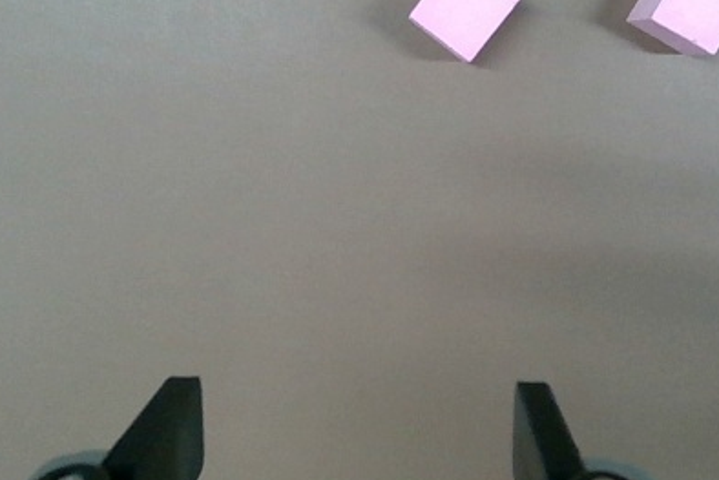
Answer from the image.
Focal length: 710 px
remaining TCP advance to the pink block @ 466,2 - 0.391 meters
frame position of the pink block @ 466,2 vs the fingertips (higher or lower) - Higher
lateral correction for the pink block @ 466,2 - Right
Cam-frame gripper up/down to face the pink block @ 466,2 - Up
